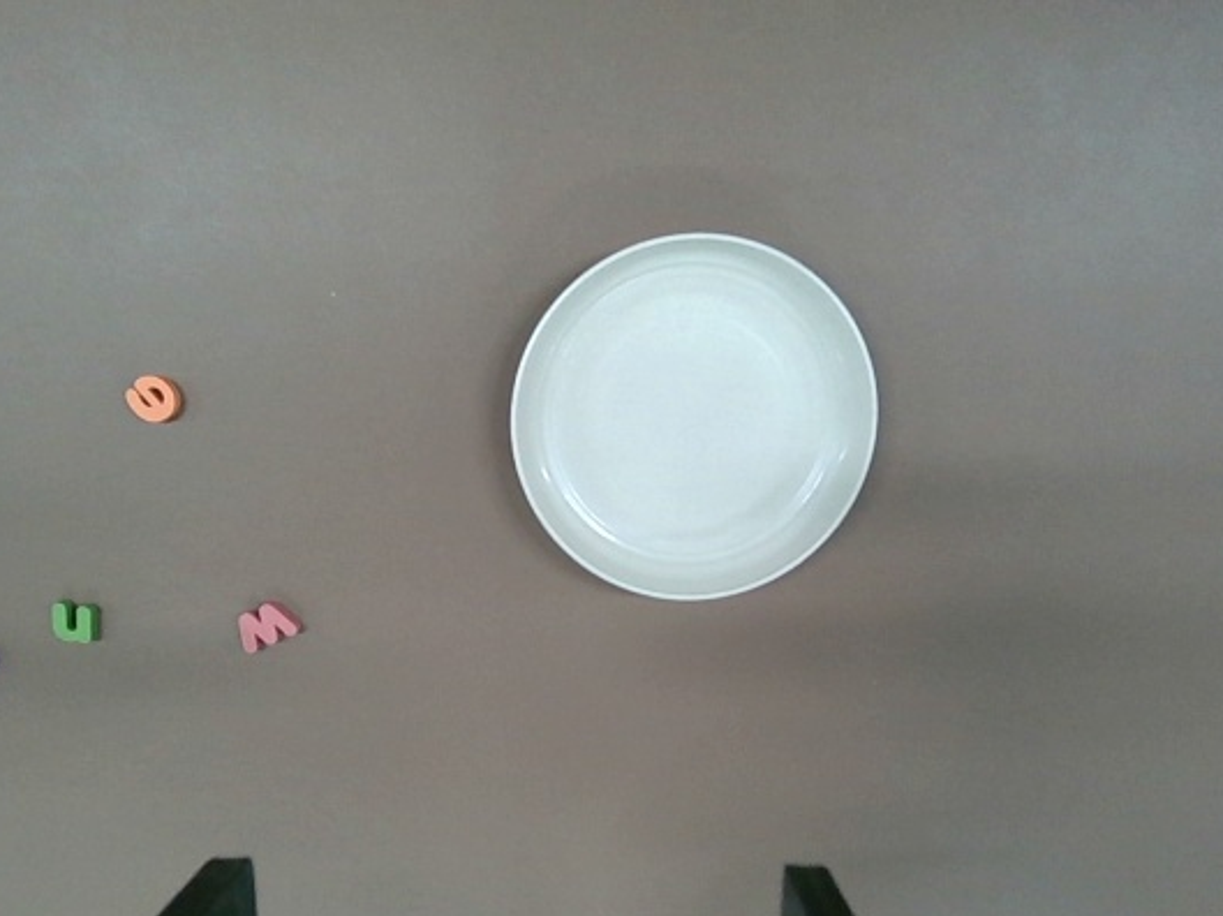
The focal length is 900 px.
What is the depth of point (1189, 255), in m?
0.48
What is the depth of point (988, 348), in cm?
49.6
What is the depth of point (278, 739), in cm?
56.4
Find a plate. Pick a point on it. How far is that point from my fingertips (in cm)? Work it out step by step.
Where the fingertips would meet: pixel (527, 884), depth ≈ 16.4 cm
Plate: pixel (697, 415), depth ≈ 50.1 cm
Forward = object depth - fingertip depth = 50.1 - 16.4 = 33.7 cm
Right of the fingertips ≈ 7.3 cm
Down from the fingertips ≈ -14.0 cm
Total distance = sqrt(forward^2 + right^2 + down^2) = sqrt(33.7^2 + 7.3^2 + (-14.0)^2) = 37.2 cm
